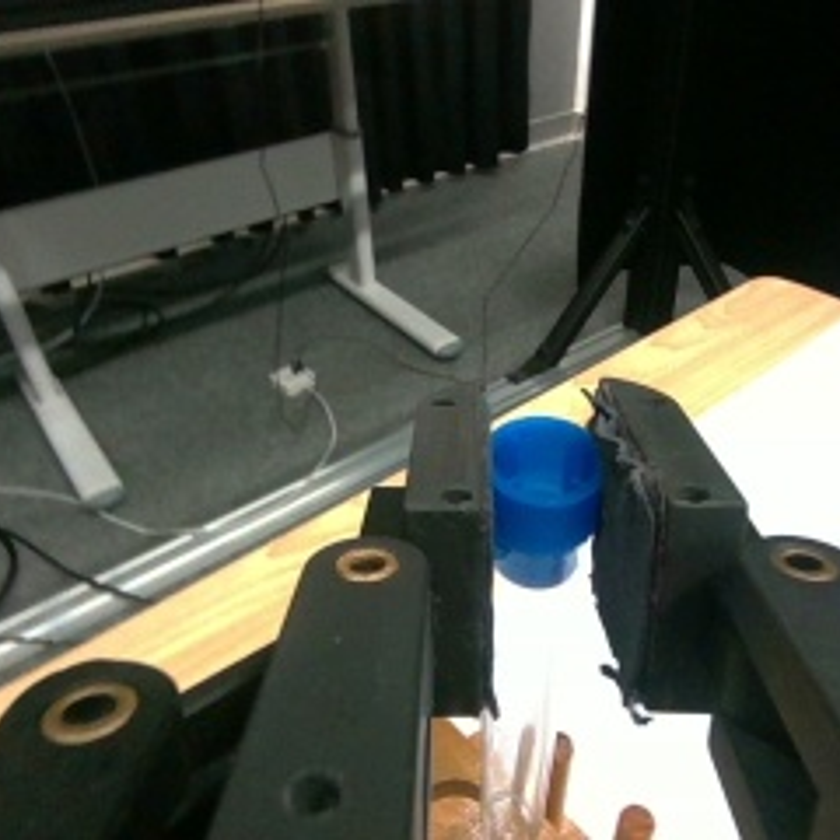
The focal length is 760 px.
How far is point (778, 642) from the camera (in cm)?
6.1
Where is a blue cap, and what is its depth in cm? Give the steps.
Location: (547, 467)
Edge pixels: (546, 418), (546, 586)
Size in the image = 586 - 418 = 168 px
Actual size ≈ 2.2 cm
Distance from the camera = focal length · actual size / size in the image = 760 · 2.2 / 168 = 10.0 cm
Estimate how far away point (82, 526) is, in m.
1.270
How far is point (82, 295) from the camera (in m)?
1.844
